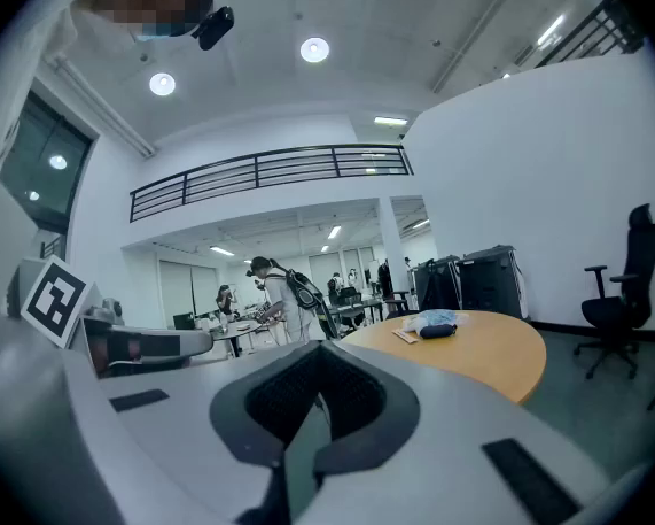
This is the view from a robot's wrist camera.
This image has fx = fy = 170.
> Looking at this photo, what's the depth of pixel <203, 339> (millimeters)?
154 millimeters or so.
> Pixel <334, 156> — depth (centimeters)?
293.8 centimeters or so.
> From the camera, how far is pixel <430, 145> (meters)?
The camera is 2.273 meters from pixel <430, 145>.
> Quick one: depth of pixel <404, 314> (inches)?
Close to 69.4 inches.
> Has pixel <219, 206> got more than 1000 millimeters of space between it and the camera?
yes
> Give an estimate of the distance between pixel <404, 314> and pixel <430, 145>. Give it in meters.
The distance is about 2.681 meters.
